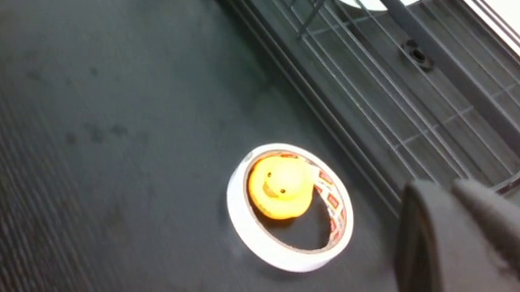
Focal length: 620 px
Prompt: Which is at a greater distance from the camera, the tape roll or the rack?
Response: The rack.

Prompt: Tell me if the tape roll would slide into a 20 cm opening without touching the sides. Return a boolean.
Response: True

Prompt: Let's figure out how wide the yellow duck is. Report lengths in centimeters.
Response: About 4.8 cm.

